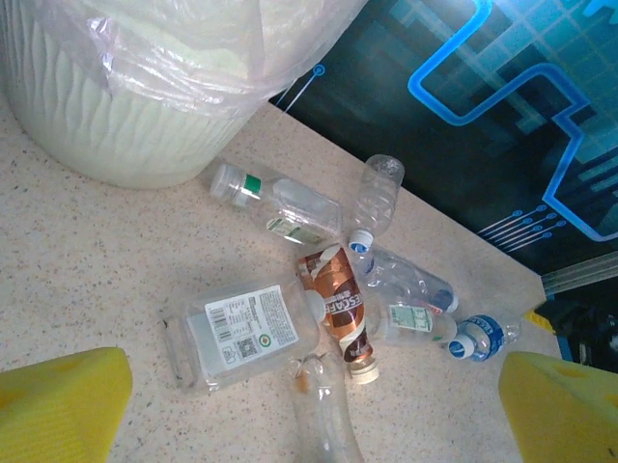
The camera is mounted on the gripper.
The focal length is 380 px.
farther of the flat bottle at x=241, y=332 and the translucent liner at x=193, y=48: the flat bottle
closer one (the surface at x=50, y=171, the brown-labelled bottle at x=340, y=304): the surface at x=50, y=171
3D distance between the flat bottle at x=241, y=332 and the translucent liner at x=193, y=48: 23 centimeters
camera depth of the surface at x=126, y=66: 24 centimeters
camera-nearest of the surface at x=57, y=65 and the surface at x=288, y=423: the surface at x=57, y=65
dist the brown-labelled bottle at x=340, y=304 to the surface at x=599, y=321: 36 centimeters
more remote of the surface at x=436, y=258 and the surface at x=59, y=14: the surface at x=436, y=258
